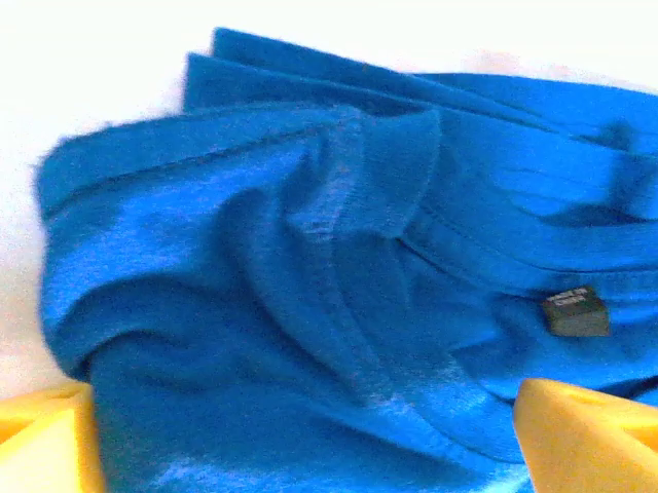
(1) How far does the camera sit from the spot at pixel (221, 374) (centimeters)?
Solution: That's 8.5 cm.
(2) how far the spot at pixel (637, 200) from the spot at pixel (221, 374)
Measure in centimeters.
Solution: roughly 12.8 cm
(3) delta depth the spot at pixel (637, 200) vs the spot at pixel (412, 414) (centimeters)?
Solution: 2.2 cm behind.
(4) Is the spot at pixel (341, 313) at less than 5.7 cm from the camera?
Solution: no
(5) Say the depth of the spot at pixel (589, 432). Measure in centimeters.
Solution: The camera is 7.0 cm from the spot at pixel (589, 432).
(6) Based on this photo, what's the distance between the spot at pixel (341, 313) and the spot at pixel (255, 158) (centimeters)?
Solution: Just about 3.9 cm.
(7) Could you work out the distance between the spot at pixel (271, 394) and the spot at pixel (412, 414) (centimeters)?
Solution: Straight line: 3.5 cm.
